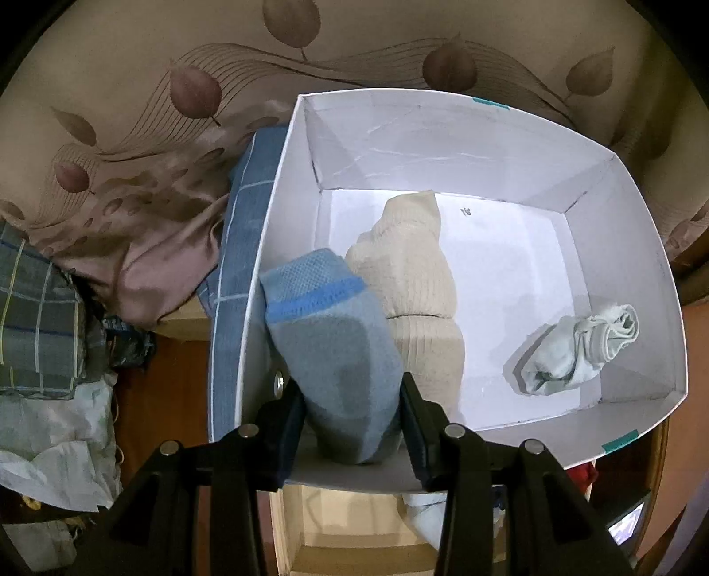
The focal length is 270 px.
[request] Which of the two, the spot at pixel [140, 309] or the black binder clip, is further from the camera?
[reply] I don't see any black binder clip in this image.
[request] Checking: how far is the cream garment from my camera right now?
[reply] 15.6 cm
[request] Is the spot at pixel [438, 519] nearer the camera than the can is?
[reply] I can't see the can here.
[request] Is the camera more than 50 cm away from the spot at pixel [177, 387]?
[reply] yes
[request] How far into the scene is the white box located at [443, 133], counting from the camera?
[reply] 16.5 cm
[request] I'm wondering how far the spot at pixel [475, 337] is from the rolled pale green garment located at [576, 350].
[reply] 8.4 cm
